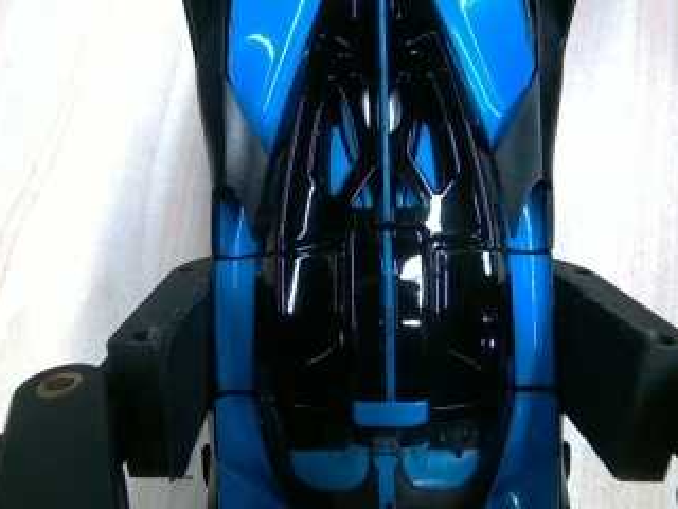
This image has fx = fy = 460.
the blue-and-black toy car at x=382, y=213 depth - 7.0 cm
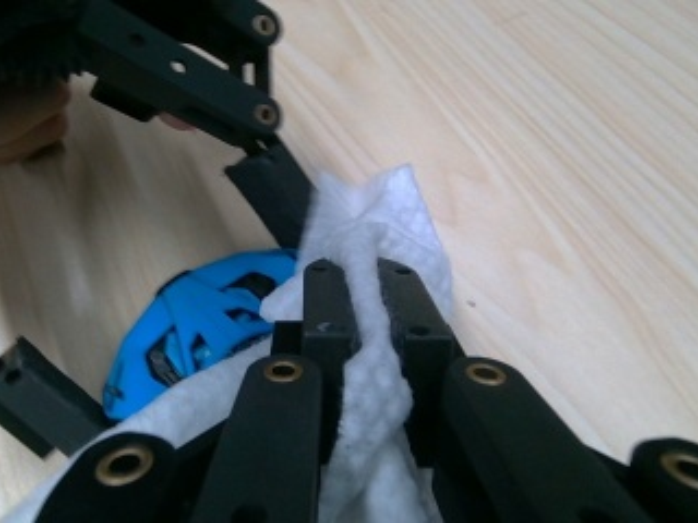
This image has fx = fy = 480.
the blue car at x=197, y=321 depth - 11.8 cm
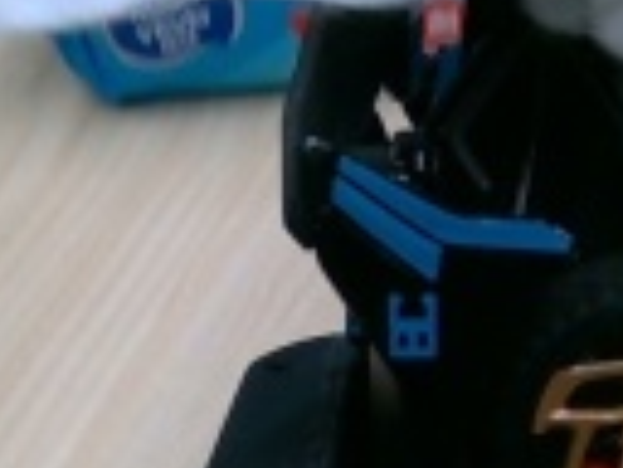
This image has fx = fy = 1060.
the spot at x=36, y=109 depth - 32.2 cm
